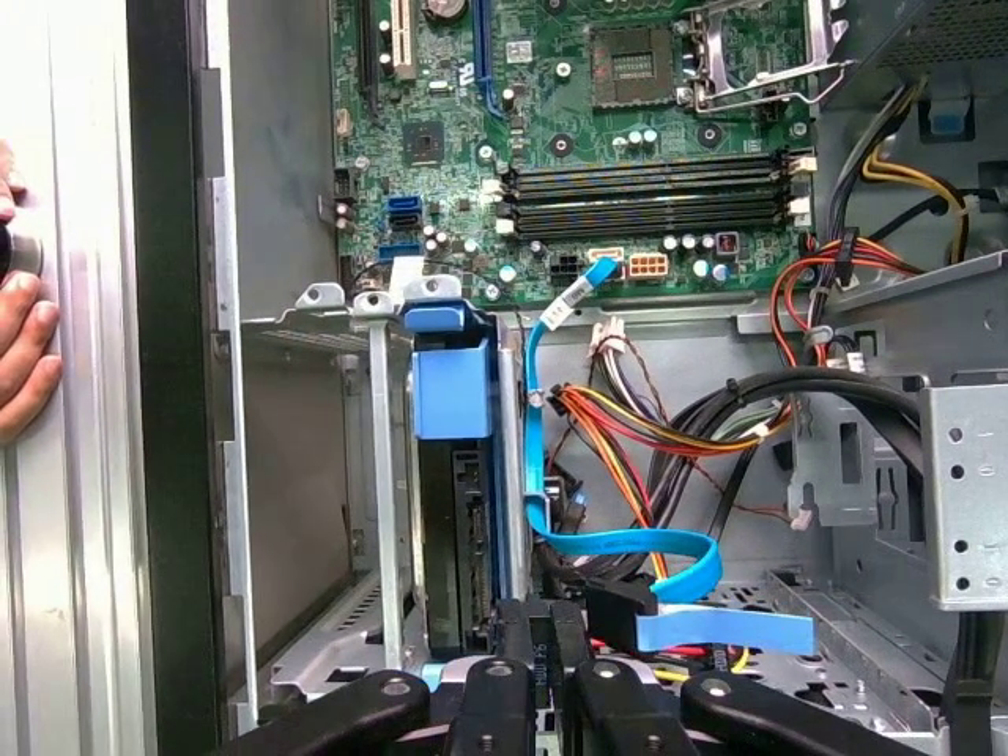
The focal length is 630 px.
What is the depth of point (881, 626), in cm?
26.2
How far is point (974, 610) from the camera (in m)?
0.17
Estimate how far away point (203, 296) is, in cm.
17.9
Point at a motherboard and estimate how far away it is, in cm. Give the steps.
Pixel: (526, 140)
Edges: (336, 153), (810, 153)
Size in the image = 810 - 336 = 474 px
Physical size ≈ 24.3 cm
Distance = focal length * physical size / size in the image = 630 * 24.3 / 474 = 32.3 cm
